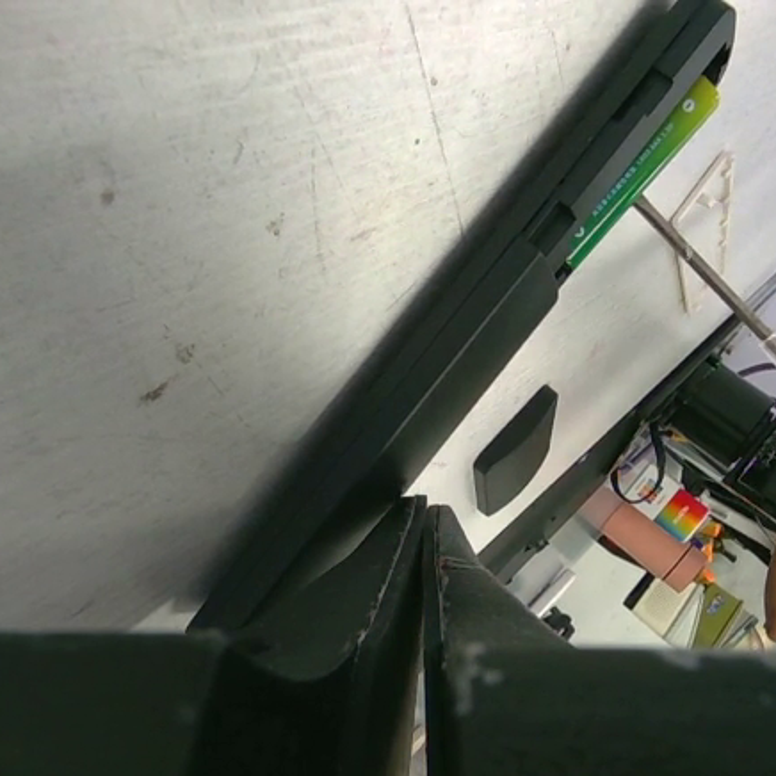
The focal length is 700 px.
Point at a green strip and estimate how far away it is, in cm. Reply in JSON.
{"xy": [702, 98], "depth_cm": 13.1}
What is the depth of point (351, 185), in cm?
9.1
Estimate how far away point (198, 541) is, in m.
0.119
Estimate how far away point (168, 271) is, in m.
0.076
